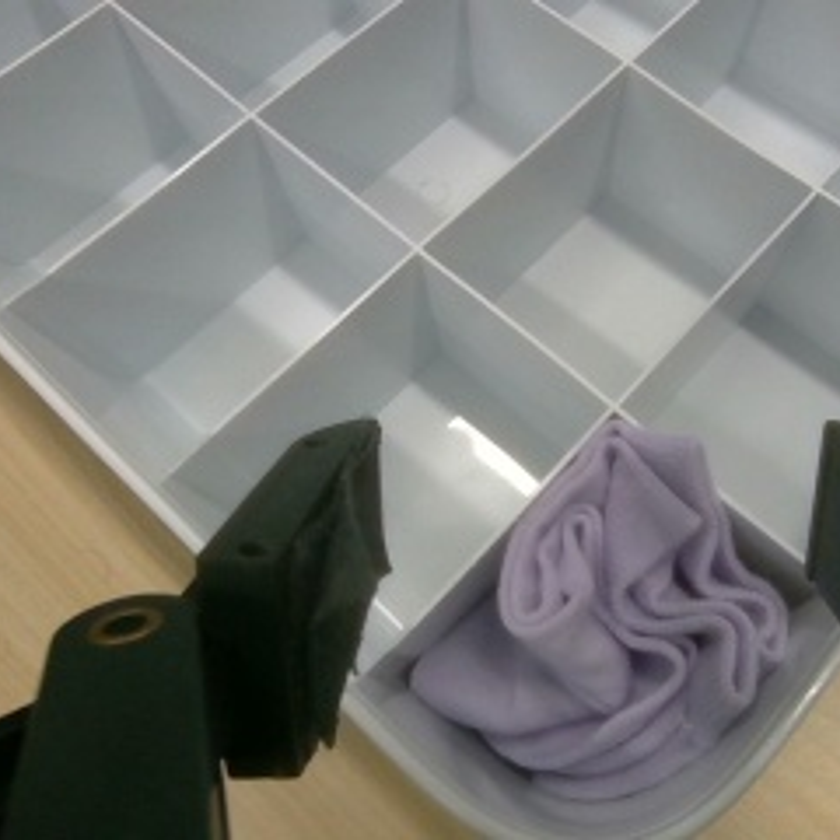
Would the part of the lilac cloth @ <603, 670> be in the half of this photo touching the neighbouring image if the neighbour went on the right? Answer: Yes.
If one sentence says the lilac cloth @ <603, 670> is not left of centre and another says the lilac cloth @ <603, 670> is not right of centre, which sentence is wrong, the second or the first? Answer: The second.
